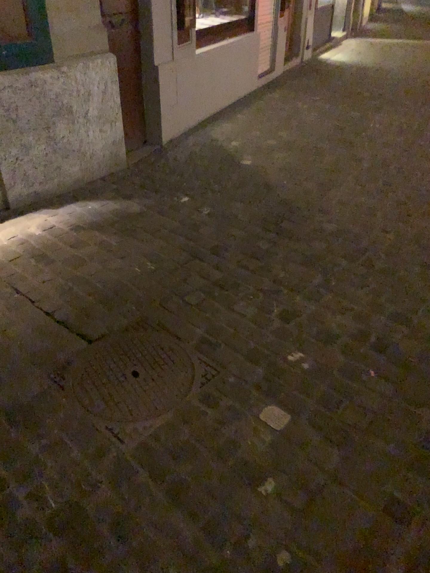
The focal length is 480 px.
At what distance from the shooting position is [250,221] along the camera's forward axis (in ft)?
9.81

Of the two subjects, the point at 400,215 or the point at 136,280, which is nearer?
the point at 136,280

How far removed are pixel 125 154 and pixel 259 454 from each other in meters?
2.75

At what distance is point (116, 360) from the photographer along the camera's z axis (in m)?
1.90

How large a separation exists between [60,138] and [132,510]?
2.44m

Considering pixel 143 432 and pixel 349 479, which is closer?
pixel 349 479

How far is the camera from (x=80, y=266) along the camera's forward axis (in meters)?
2.46

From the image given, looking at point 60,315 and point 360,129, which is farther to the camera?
point 360,129

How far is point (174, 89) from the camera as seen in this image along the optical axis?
4164 millimetres

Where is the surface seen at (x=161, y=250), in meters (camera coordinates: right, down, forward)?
(-0.29, -0.16, 2.64)

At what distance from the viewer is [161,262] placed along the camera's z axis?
8.33ft

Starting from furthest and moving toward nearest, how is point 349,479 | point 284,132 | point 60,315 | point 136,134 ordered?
1. point 284,132
2. point 136,134
3. point 60,315
4. point 349,479

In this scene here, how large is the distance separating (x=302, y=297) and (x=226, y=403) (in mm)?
776

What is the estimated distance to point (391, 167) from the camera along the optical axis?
3922 mm

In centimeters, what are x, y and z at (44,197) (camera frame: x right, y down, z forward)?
(-110, -54, 310)

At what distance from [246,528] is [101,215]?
213 cm

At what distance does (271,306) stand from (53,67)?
1991 millimetres

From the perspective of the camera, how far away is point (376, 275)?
8.20 feet

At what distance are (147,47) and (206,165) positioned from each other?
1.00 meters

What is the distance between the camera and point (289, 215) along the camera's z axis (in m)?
3.09

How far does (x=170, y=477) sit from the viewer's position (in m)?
1.47

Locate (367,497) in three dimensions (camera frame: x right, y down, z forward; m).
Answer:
(0.46, 0.66, 1.44)

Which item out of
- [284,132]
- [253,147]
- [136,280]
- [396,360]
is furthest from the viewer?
[284,132]
